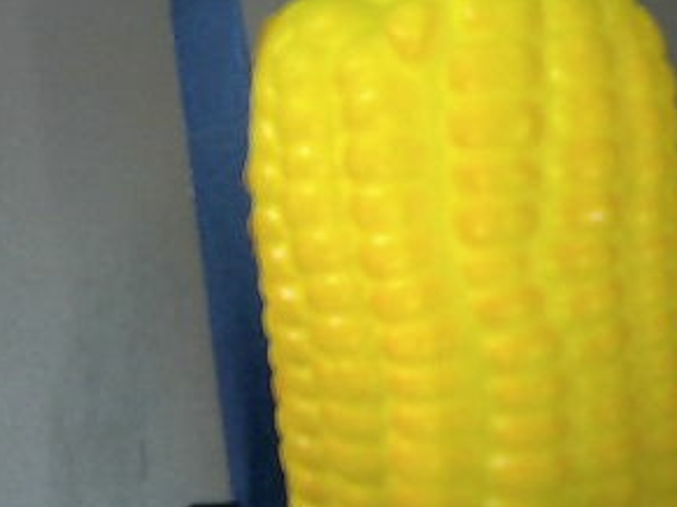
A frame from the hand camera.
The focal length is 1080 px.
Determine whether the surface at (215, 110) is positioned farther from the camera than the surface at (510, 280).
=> yes
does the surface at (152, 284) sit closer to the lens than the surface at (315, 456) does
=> no
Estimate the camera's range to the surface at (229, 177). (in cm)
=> Depth: 15.4 cm.
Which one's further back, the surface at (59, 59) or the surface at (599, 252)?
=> the surface at (59, 59)
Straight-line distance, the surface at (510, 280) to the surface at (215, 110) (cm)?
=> approx 6.3 cm
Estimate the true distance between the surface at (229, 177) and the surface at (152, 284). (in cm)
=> The distance is about 1.9 cm.
